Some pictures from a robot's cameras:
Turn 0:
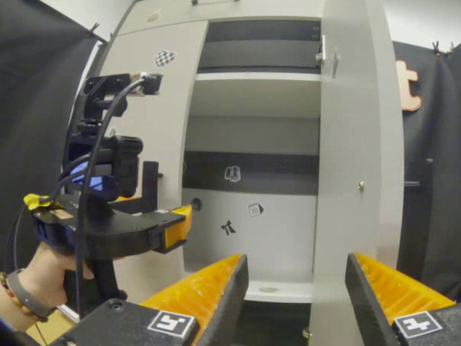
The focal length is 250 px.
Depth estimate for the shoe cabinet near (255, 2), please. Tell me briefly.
I'd estimate 40.8 centimetres.
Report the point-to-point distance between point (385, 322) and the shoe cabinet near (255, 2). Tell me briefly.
I get 58.8 centimetres.
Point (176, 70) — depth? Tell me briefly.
The camera is 42.9 centimetres from point (176, 70).
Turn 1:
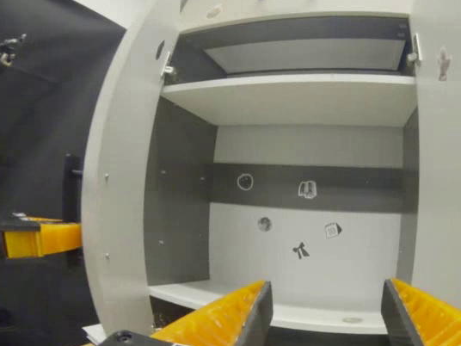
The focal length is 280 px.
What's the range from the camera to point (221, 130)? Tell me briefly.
Roughly 81.0 centimetres from the viewpoint.
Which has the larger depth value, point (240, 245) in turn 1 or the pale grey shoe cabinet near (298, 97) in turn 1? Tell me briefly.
I think point (240, 245) in turn 1.
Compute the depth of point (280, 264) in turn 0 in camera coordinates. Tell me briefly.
Depth: 68.8 centimetres.
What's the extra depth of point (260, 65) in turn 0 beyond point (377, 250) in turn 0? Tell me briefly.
by 54.5 centimetres
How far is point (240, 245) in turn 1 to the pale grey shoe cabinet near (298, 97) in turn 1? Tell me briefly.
roughly 47.7 centimetres
